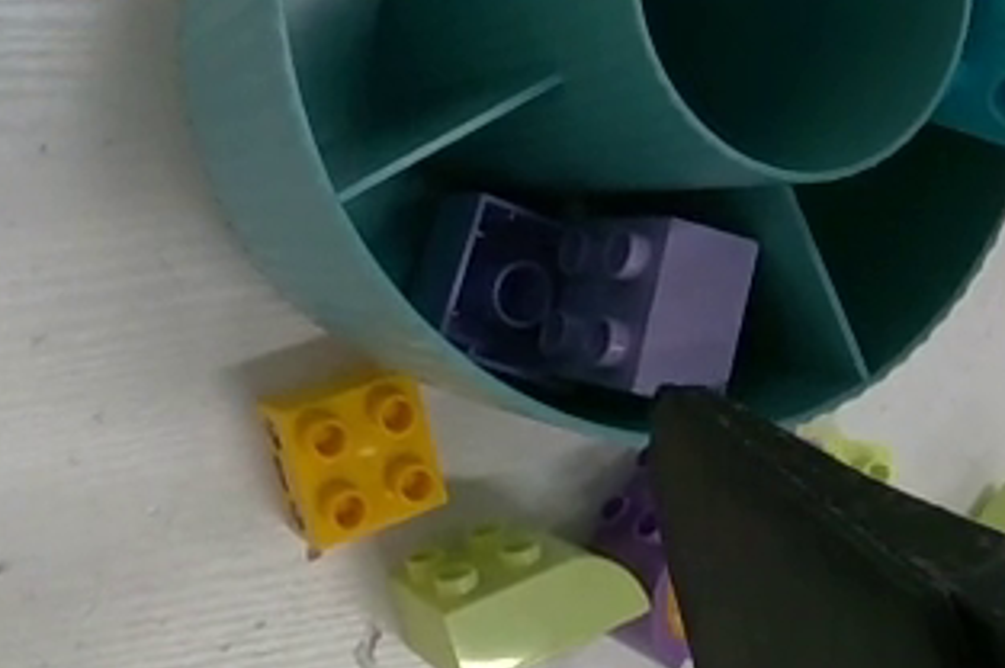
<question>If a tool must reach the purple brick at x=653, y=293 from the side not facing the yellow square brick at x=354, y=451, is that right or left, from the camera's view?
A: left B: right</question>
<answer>B</answer>
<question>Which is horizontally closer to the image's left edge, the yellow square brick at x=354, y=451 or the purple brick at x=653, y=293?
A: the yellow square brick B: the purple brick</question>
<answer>A</answer>
